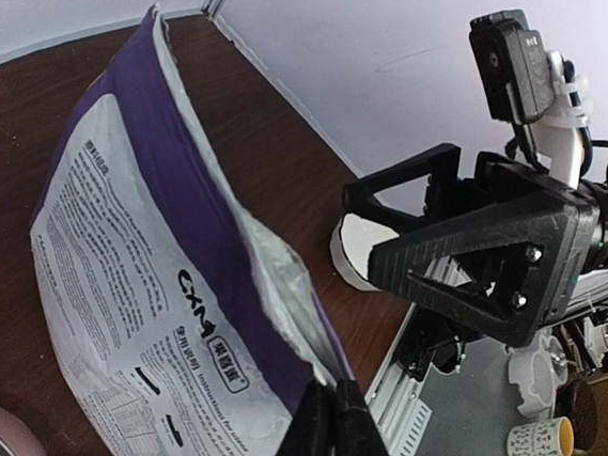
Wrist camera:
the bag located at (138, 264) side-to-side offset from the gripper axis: Left 8 centimeters
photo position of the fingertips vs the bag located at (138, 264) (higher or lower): Lower
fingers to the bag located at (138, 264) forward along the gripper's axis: 5 centimeters
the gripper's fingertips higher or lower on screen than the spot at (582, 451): Higher
